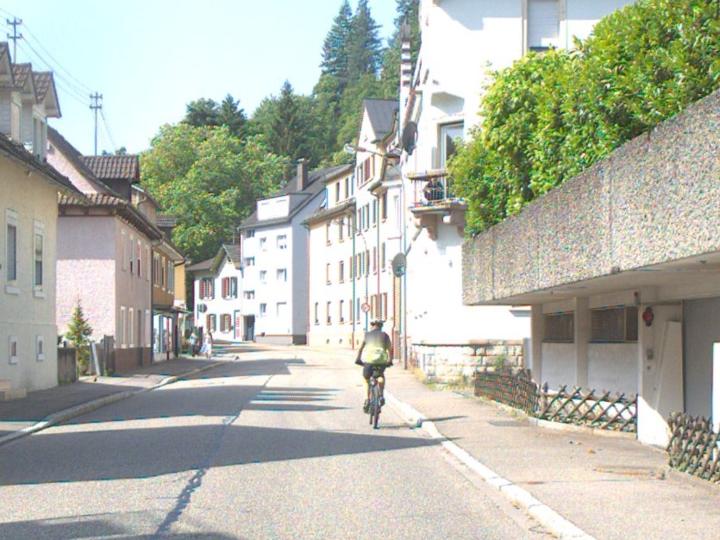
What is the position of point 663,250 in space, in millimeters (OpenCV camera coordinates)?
(3032, -181, 14070)

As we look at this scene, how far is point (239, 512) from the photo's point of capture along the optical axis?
11.6 metres

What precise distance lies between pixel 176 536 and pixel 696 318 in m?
12.3

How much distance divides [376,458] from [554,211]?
4736 millimetres

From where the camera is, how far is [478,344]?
38843mm

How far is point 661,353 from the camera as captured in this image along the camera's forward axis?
69.2ft

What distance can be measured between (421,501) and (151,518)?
9.24 feet

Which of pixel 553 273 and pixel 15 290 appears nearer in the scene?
pixel 553 273

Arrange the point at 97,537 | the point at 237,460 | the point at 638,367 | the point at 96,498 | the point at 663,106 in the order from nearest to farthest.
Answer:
the point at 97,537 < the point at 96,498 < the point at 663,106 < the point at 237,460 < the point at 638,367

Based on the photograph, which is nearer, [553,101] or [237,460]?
[237,460]

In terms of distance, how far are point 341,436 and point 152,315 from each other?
40.3 metres

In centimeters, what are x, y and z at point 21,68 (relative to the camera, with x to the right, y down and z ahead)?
(-793, -448, 3252)

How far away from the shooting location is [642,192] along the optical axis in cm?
1495

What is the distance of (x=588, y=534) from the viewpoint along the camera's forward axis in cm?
1051

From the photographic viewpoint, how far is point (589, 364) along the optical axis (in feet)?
85.5

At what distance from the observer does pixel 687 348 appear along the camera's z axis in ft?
69.0

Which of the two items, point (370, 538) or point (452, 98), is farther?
point (452, 98)

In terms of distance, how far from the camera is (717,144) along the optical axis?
1224cm

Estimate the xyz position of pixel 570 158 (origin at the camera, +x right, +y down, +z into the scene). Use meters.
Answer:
(3.01, -1.51, 20.10)

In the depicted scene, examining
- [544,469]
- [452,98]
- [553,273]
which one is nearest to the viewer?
[544,469]

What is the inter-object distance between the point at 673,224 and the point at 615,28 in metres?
3.03

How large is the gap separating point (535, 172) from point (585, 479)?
354 inches

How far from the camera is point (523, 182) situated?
78.6 ft
